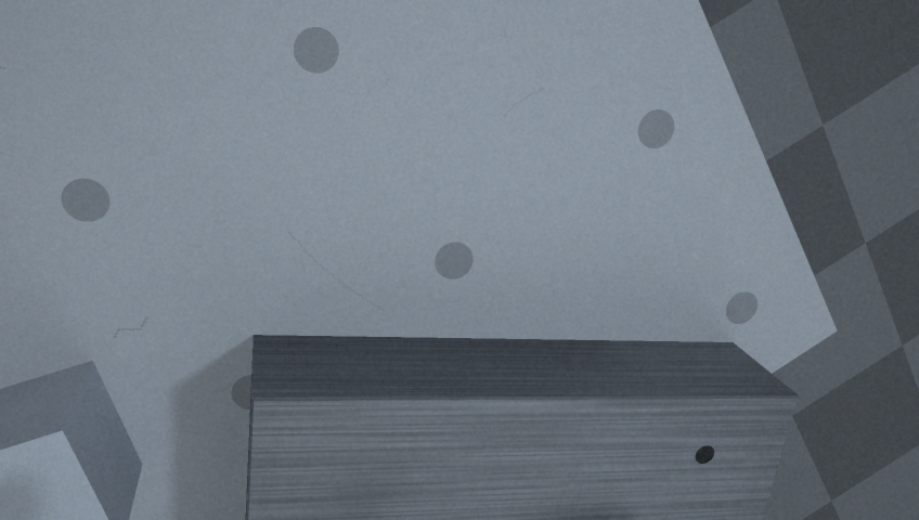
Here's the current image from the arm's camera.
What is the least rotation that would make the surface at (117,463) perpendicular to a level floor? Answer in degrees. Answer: 0
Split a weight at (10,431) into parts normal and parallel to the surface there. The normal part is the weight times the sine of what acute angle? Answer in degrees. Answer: 0
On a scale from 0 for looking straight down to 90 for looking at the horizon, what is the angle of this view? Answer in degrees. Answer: 24
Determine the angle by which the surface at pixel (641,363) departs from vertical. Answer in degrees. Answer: 0
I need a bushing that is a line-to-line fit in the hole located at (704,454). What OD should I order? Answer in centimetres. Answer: 0.5
